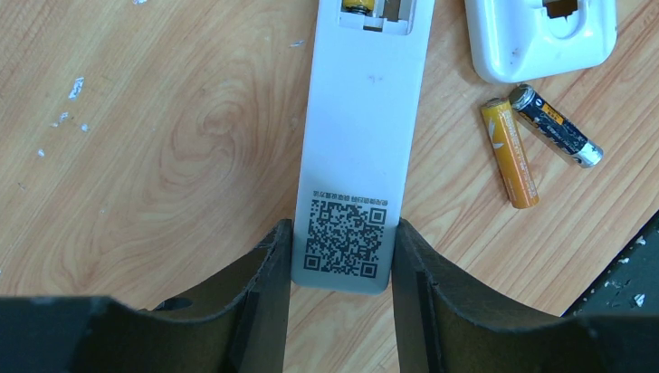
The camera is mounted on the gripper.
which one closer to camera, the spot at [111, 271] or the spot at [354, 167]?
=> The spot at [354, 167]
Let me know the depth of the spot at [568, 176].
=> 6.1 inches
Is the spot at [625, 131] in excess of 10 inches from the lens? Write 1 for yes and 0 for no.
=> 0
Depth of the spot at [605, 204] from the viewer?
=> 6.3 inches
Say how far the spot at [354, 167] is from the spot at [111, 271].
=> 4.1 inches
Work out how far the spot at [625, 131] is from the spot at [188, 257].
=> 7.2 inches
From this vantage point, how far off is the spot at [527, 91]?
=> 5.4 inches
